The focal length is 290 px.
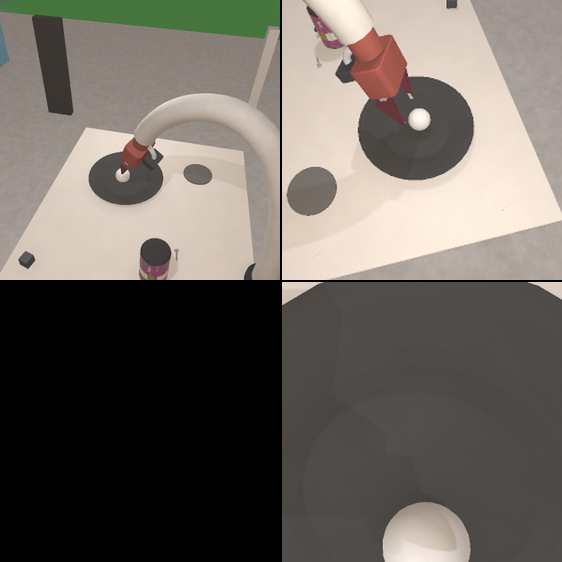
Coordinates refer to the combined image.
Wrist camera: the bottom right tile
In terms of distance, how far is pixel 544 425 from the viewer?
153mm

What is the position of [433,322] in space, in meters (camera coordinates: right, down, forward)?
(0.004, -0.042, 0.137)

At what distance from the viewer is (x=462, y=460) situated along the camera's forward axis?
0.167 meters

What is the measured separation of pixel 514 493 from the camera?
0.170 metres

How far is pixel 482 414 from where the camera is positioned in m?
0.158

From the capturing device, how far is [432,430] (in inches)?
6.41

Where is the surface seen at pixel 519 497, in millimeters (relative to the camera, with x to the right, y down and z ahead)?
(56, 44, 170)

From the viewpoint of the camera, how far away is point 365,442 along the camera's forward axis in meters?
0.168

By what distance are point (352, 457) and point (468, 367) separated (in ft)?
0.268

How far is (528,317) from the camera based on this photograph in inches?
5.11

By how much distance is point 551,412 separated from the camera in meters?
0.149

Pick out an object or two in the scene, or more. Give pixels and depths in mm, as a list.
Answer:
- plate [447,430]: 162 mm
- ball [426,547]: 134 mm
